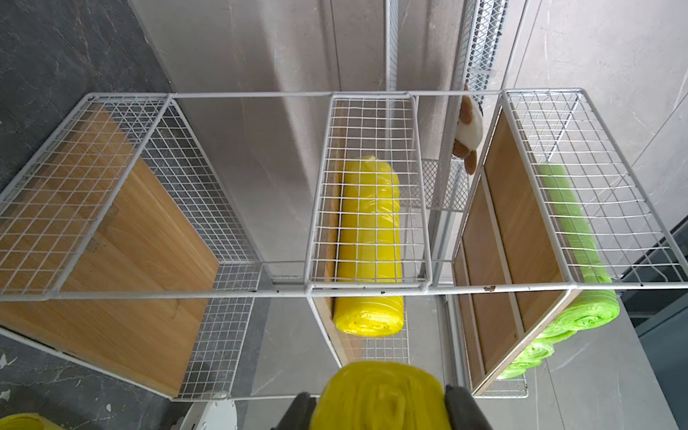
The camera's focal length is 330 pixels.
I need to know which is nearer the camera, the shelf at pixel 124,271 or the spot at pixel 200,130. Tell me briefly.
Looks like the shelf at pixel 124,271.
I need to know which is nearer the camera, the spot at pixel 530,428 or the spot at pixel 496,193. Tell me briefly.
Looks like the spot at pixel 496,193.
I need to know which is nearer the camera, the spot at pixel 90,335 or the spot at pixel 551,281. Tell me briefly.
Looks like the spot at pixel 551,281.
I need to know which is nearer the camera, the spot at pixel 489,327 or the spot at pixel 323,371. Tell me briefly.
Looks like the spot at pixel 489,327.
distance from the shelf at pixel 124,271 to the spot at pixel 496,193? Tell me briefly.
About 399 mm.
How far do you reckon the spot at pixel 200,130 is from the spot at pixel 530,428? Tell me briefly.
My estimate is 843 mm.
